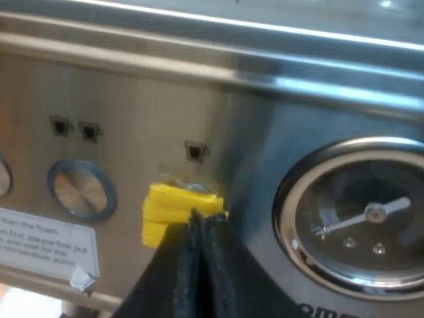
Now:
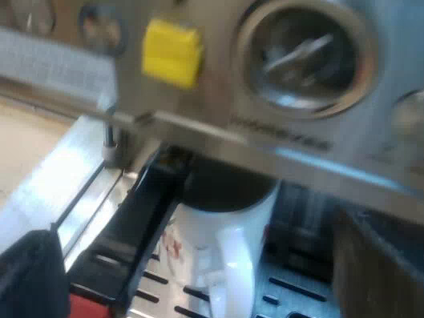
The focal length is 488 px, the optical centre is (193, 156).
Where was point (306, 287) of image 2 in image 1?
out of view
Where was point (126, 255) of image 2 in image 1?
out of view
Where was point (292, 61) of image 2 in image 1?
[361, 223]
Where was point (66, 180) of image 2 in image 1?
out of view
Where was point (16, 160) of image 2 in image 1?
out of view
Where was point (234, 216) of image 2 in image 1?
out of view
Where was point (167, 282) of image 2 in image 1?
out of view
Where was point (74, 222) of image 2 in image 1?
out of view
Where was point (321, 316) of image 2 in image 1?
out of view
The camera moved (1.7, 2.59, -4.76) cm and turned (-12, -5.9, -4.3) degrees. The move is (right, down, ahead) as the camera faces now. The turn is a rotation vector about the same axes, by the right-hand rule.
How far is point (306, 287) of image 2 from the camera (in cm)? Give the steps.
In image 1: out of view, so can't triangulate
Depth by eye ≈ 35.8 cm
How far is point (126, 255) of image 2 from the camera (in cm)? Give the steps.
In image 1: out of view, so can't triangulate
Depth by eye ≈ 20.7 cm
